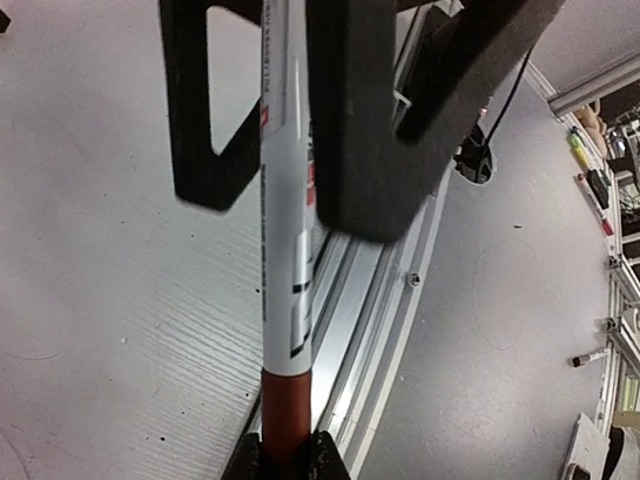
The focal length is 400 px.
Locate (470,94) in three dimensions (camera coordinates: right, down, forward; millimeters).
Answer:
(28, -27, 67)

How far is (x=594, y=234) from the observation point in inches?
22.18

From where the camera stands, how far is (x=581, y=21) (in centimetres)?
46.0

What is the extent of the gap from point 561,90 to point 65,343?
0.750 meters

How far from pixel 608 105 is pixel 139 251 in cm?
171.9

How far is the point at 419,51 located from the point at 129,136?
1.089 feet

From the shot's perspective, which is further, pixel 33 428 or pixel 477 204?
pixel 477 204

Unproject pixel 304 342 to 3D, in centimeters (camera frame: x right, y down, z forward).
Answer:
(-0.3, 2.0, 7.8)

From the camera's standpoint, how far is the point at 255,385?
247 millimetres

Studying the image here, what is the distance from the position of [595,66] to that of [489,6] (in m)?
0.649

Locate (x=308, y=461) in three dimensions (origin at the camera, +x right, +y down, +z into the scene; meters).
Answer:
(-0.002, 0.048, 0.078)

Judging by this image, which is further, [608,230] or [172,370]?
[608,230]

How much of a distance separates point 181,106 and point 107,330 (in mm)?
173

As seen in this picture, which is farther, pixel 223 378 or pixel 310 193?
pixel 223 378

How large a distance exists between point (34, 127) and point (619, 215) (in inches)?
37.09

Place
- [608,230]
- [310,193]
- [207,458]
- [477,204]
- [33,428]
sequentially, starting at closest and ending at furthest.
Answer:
[310,193] → [33,428] → [207,458] → [477,204] → [608,230]

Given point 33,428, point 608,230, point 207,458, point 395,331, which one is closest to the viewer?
point 33,428

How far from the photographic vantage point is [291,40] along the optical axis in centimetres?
7.0

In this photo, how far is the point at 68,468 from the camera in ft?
0.572

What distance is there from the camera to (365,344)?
0.934ft

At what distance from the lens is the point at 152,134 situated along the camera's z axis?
0.825ft

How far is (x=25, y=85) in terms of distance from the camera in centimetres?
20.9

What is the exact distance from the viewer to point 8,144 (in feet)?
0.649
